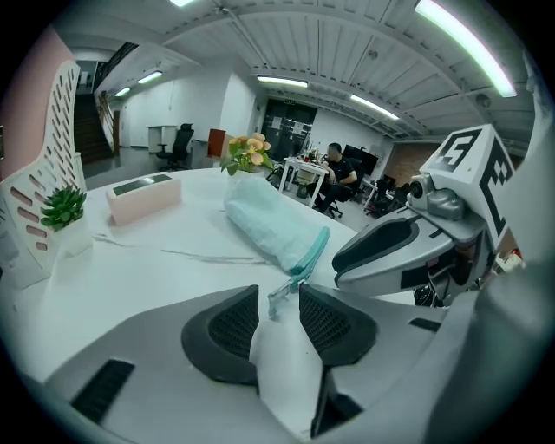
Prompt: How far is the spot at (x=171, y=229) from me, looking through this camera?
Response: Approximately 16.3 cm

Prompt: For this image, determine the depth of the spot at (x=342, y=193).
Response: Approximately 191.6 cm

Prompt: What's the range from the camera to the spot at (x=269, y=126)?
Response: Approximately 394.8 cm

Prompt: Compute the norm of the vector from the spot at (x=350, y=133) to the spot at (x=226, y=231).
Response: Approximately 501.2 cm

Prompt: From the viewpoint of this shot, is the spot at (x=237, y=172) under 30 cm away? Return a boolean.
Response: True

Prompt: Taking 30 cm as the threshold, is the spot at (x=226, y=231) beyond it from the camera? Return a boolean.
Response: False

